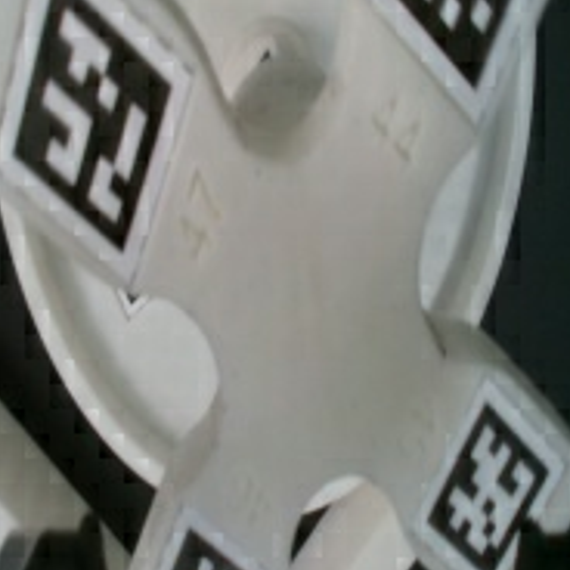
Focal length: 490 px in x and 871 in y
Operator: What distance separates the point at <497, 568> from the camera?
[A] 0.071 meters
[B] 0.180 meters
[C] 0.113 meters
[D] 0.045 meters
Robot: C
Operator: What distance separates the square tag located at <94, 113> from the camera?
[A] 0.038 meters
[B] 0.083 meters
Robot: B
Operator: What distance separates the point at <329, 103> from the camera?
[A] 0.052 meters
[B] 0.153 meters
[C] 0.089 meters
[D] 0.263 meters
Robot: C
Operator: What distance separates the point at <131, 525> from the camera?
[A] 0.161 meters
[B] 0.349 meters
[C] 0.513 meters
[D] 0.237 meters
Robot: D
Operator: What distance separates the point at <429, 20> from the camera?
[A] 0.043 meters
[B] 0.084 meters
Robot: B
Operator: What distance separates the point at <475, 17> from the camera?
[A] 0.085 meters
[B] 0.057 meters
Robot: A
